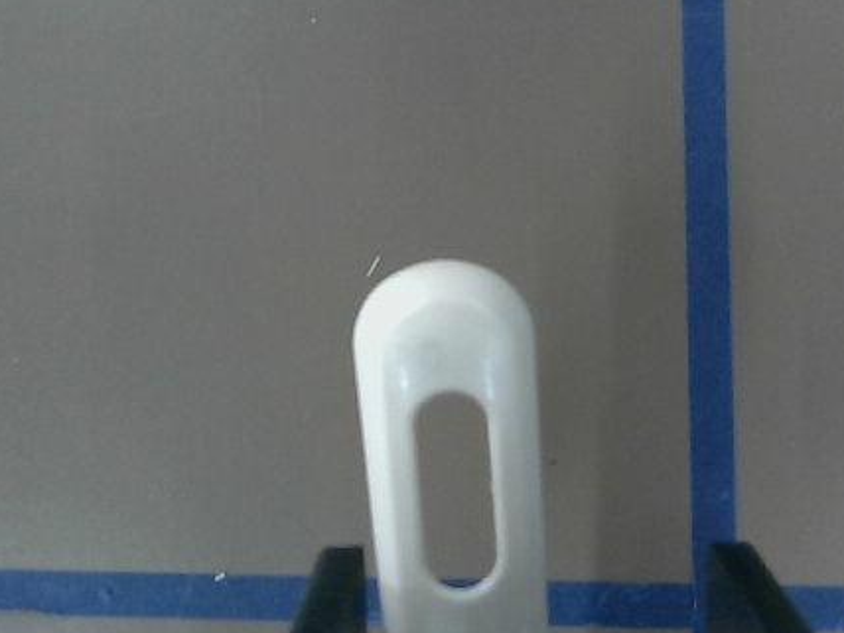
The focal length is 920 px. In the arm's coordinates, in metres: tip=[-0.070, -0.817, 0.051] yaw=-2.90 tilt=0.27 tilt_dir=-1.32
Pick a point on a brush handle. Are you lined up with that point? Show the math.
Brush handle: pixel (448, 480)
Where the gripper would land: (528, 566)
Offset right in the image ≈ -0.017 m
Offset up in the image ≈ 0.018 m
Image right, in the arm's axes = (cos(yaw), sin(yaw)) = (cos(-2.90), sin(-2.90)) = (-0.971, -0.239)
Image up, in the arm's axes = (-sin(yaw), cos(yaw)) = (0.239, -0.971)
Move = offset right × image right + offset up × image up = -0.017 × (-0.971, -0.239) + 0.018 × (0.239, -0.971) = (0.021, -0.013) m
Goal = tip + move = (-0.070, -0.817) + (0.021, -0.013) = (-0.049, -0.830) m
Length of the move = √(0.021² + (-0.013)²) = 0.025 m
Lined up (within 0.02 m)? 0.025 ≥ 0.02, so no
